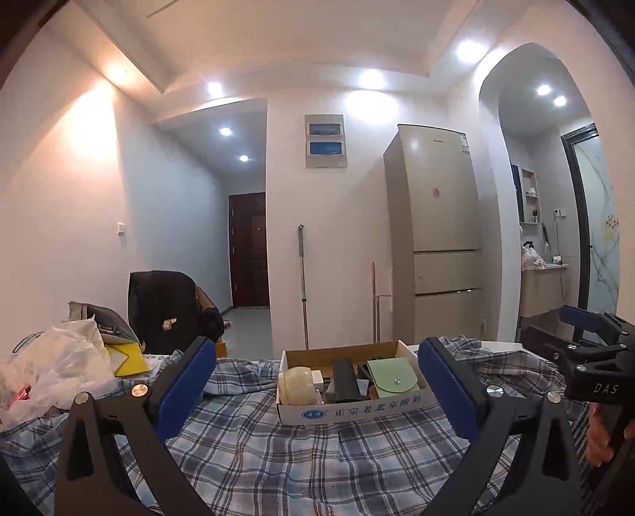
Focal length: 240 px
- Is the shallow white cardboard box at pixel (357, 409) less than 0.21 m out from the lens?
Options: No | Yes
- No
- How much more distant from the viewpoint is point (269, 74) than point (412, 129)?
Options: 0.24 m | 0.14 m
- 0.24 m
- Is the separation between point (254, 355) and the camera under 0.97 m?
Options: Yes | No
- No
